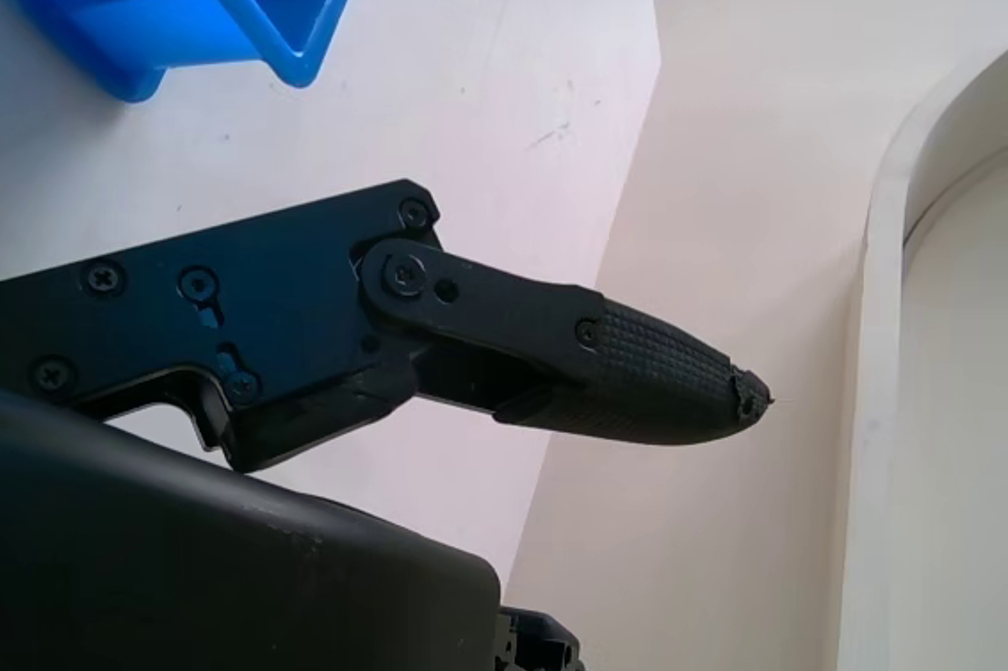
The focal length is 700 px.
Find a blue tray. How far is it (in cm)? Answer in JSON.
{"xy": [191, 9], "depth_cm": 17.8}
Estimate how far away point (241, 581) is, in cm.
6.4
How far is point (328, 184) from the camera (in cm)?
30.5
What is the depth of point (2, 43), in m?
0.189
